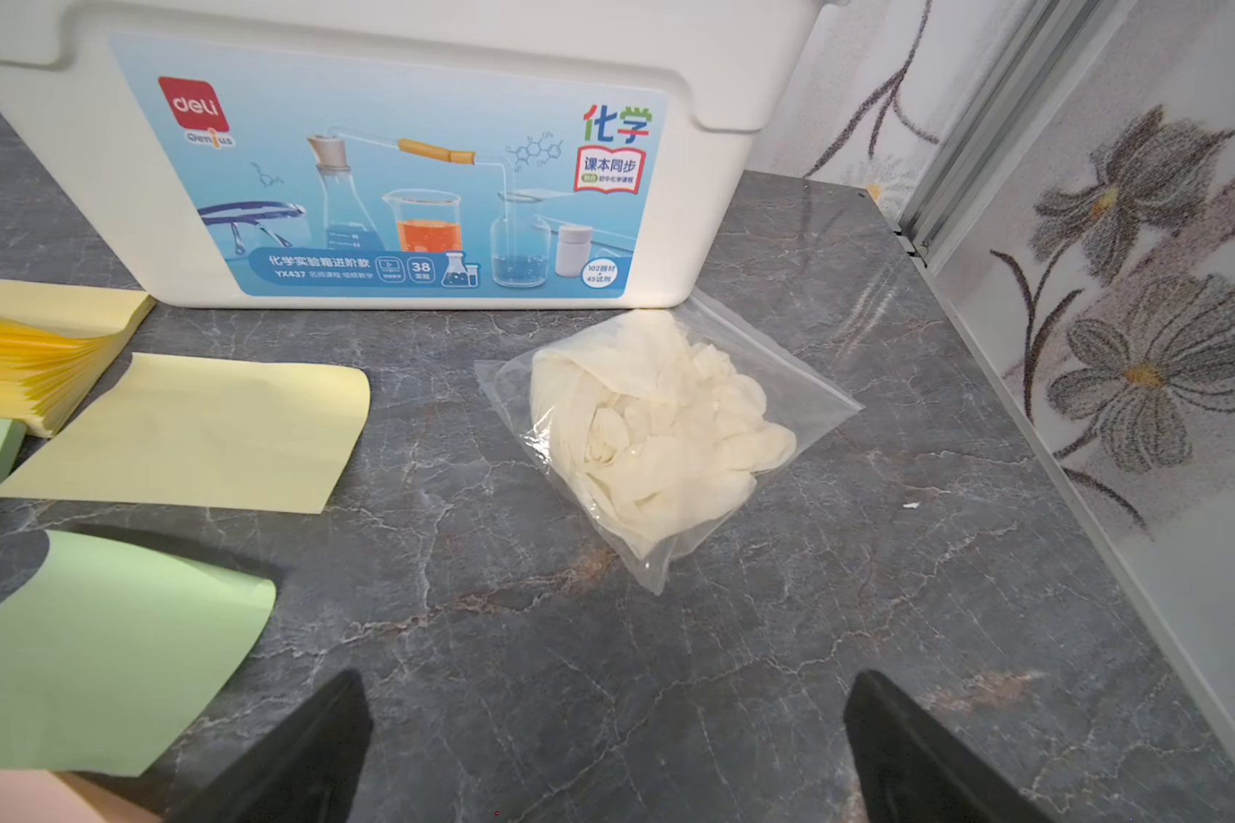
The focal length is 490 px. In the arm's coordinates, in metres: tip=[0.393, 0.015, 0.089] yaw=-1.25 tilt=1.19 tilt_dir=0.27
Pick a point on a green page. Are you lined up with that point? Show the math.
Green page: at (74, 682)
Where the gripper would land if it went straight down: (574, 773)
Offset right in the image ≈ -0.154 m
Offset up in the image ≈ 0.016 m
Image right, in the arm's axes = (cos(yaw), sin(yaw)) = (cos(-1.25), sin(-1.25)) = (0.315, -0.949)
Image up, in the arm's axes = (-sin(yaw), cos(yaw)) = (0.949, 0.315)
Move = offset right × image right + offset up × image up = -0.154 × (0.315, -0.949) + 0.016 × (0.949, 0.315) = (-0.033, 0.151) m
Target = tip + move = (0.393, 0.015) + (-0.033, 0.151) = (0.360, 0.166) m
Distance to move = √((-0.033)² + 0.151²) = 0.155 m
Lined up (within 0.02 m)? 0.155 ≥ 0.02, so no
